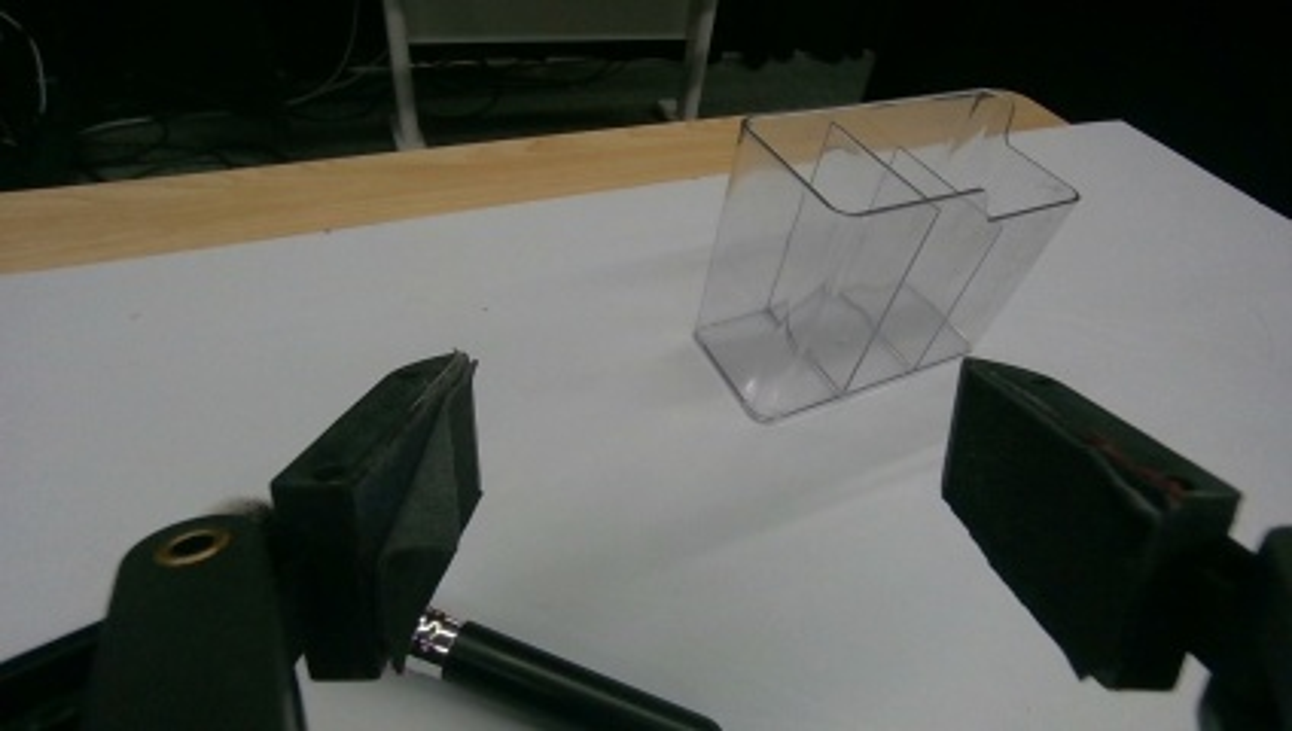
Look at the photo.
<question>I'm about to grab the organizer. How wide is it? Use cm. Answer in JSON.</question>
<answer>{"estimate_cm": 14.6}</answer>
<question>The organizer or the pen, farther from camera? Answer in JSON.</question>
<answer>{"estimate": "organizer"}</answer>
